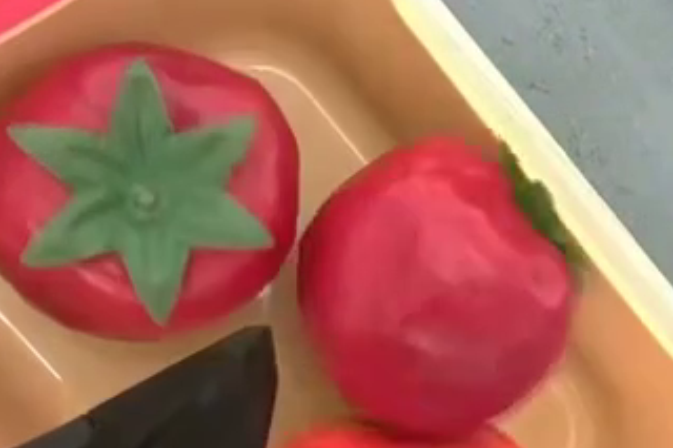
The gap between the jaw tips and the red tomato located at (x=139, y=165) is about 7.7 centimeters.
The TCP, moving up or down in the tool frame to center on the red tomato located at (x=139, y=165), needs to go 2.5 centimeters up.
